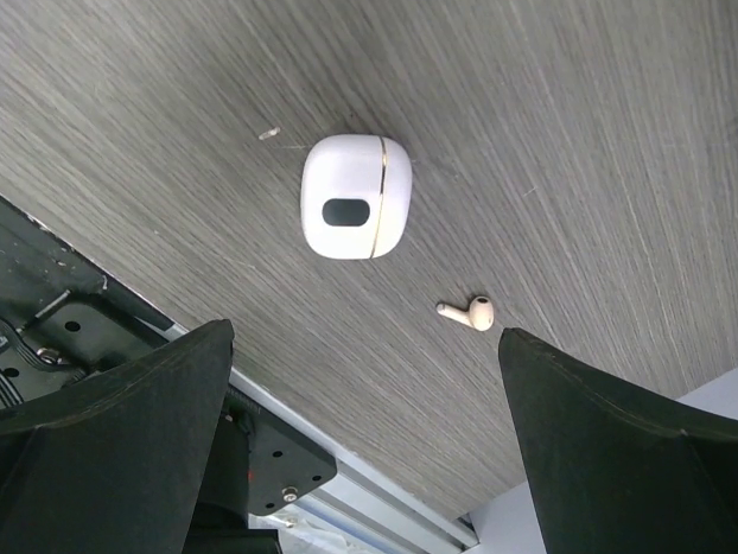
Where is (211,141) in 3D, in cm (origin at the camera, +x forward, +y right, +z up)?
(18.1, -6.1, 5.3)

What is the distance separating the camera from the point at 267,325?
0.24 m

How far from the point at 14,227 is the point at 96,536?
15.5cm

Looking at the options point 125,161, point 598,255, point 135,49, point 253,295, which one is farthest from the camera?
point 598,255

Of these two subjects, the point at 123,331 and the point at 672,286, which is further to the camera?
the point at 672,286

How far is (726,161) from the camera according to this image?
23.7 cm

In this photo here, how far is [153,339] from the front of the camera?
22.7cm

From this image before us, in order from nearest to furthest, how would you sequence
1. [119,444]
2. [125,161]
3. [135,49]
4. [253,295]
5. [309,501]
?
[119,444] < [135,49] < [125,161] < [253,295] < [309,501]

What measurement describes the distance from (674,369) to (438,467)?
0.19 m

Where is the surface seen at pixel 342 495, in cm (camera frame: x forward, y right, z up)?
(34.6, -2.0, -16.3)

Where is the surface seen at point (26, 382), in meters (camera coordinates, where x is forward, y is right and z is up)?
(0.226, -0.167, -0.052)

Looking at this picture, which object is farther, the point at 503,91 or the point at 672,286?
the point at 672,286

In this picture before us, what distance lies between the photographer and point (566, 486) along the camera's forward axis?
0.316ft

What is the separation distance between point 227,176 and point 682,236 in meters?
0.25

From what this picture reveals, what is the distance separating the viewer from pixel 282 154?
18.9 cm

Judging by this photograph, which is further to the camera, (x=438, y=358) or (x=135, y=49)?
(x=438, y=358)

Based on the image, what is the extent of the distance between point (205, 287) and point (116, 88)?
0.09m

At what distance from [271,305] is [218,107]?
0.10 m

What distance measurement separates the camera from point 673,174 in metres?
0.23

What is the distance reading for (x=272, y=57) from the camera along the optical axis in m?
0.17

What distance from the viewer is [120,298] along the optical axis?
21.4 centimetres

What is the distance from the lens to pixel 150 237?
19.8 cm
